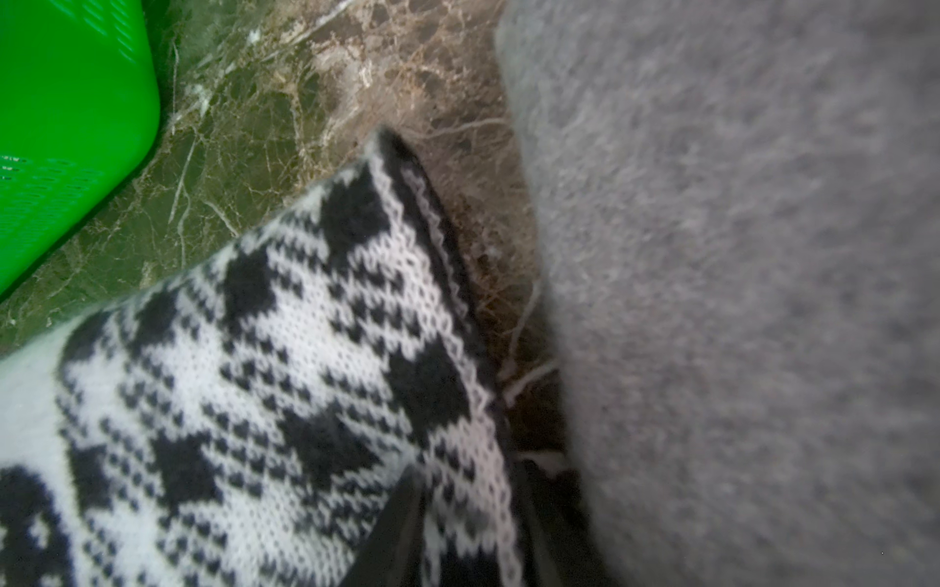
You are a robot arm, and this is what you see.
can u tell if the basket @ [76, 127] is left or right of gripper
Left.
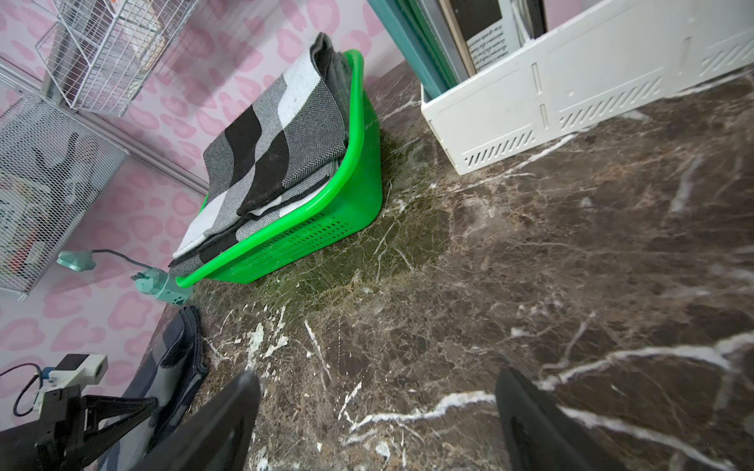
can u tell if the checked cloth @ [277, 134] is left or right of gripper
Left.
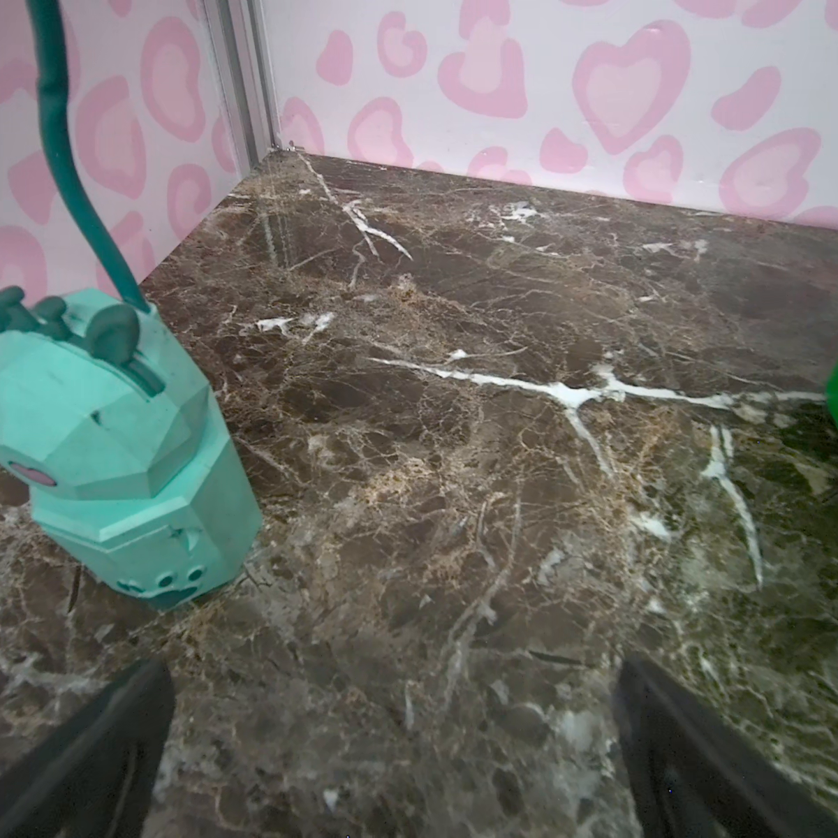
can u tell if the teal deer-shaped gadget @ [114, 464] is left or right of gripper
Left.
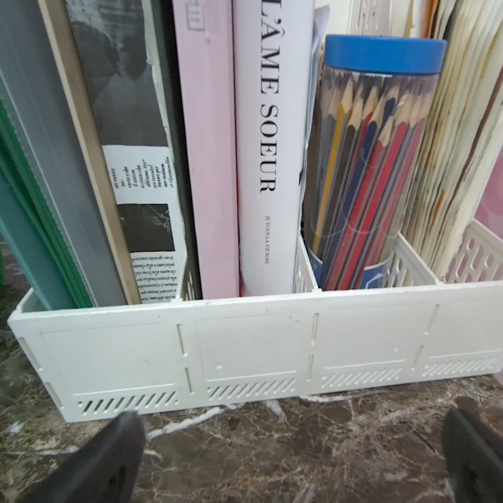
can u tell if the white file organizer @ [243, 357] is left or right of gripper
Left.
